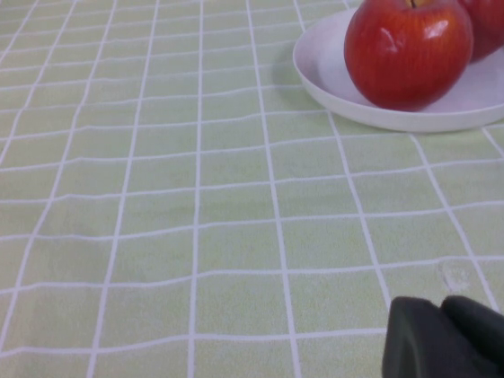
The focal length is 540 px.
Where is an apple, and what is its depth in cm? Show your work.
Pixel: (409, 48)
Edges: (344, 55), (471, 55)
Span in pixels = 471 - 344 = 127 px
Real span ≈ 7.8 cm
Depth = focal length × real span / span in pixels = 540 × 7.8 / 127 = 33.2 cm
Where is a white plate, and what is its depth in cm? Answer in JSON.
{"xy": [481, 99], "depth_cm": 37.6}
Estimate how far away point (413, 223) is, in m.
0.30
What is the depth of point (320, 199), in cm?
31.9
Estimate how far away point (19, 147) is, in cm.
39.1
